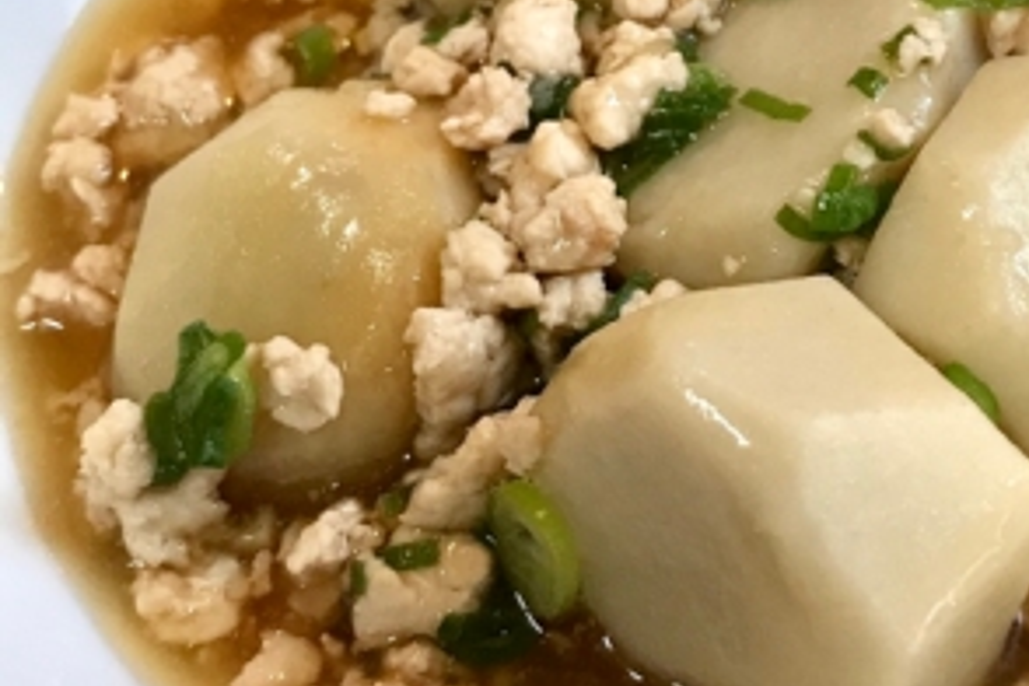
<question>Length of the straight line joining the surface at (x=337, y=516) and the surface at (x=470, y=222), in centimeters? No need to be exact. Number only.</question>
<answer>3</answer>
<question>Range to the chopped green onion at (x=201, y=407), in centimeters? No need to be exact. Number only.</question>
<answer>24</answer>
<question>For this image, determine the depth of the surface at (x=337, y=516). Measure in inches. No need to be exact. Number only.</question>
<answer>9</answer>
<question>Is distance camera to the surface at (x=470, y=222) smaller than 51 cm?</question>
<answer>yes</answer>
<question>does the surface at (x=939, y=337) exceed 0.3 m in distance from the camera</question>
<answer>no</answer>
